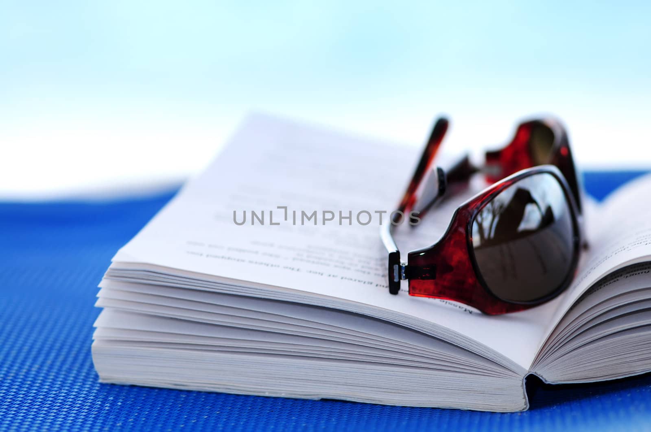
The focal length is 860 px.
From the sunglasses temple arm seen at (x=407, y=204), how far is the sunglasses frame seen at (x=457, y=241)? Don't use digits.
=> six centimetres
Estimate depth: the red tortoiseshell sunglasses seen at (x=496, y=224). Don't use digits.
=> twenty-six centimetres
Taking depth into account, what's the distance between the dark tinted lens seen at (x=525, y=239) and the red tortoiseshell sunglasses seen at (x=496, y=224)? Don't use digits.
=> one centimetre
